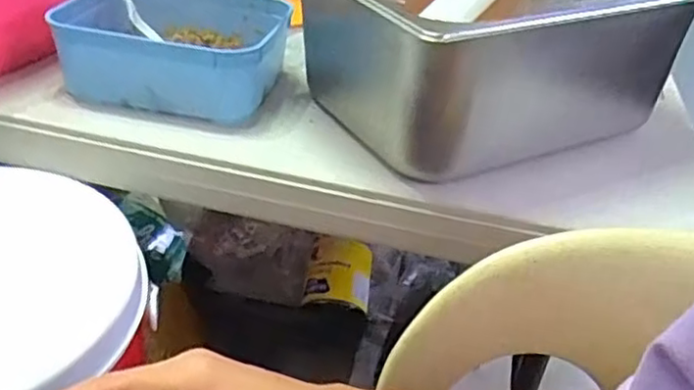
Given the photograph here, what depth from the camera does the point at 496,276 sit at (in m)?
0.427

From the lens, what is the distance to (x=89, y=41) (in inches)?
21.52

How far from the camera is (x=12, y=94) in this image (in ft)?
1.870

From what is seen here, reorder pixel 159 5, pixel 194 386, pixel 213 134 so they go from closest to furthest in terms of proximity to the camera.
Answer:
pixel 194 386
pixel 213 134
pixel 159 5

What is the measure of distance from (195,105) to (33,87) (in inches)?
5.98

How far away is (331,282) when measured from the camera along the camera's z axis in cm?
70.1

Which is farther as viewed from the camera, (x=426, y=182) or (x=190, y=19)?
(x=190, y=19)

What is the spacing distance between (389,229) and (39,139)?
0.299m

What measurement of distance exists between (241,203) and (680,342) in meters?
0.333

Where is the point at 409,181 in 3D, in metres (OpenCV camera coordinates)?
(0.047, -0.010, 0.508)

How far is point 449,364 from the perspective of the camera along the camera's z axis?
17.58 inches

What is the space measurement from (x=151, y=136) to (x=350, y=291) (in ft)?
0.893

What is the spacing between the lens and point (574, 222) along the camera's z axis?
0.572 meters

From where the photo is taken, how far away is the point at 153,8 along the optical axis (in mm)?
661

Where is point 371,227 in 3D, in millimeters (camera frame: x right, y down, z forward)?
(19, 25, 509)

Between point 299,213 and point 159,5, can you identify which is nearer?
point 299,213

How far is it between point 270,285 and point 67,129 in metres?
0.274

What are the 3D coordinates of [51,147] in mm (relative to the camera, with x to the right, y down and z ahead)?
(-246, -40, 549)

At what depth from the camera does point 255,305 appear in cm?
70.4

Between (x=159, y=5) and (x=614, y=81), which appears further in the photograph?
(x=159, y=5)

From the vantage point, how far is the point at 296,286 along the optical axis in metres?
0.712

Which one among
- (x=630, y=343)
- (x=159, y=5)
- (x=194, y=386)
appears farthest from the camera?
(x=159, y=5)

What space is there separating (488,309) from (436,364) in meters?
0.051
